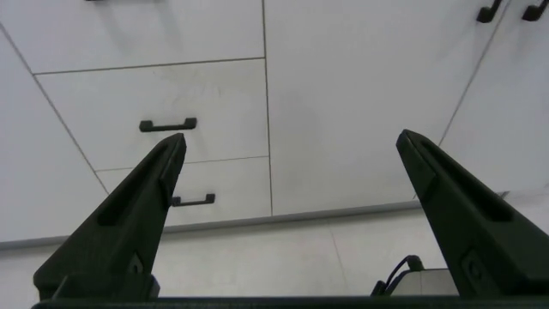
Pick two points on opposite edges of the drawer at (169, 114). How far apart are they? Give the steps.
True size ≈ 36.3 cm
Endpoints: (65, 122), (266, 108)
Size in pixels = √((266 - 65)² + (122 - 108)²) = 201 px
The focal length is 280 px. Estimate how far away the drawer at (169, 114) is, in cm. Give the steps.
Distance = focal length · true size / size in pixels = 280 · 36.3 / 201 = 50.6 cm
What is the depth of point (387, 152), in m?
0.65
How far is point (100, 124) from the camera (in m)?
0.52
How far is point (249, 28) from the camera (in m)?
0.44
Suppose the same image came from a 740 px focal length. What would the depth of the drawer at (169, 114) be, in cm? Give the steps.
Distance = focal length · true size / size in pixels = 740 · 36.3 / 201 = 133.6 cm
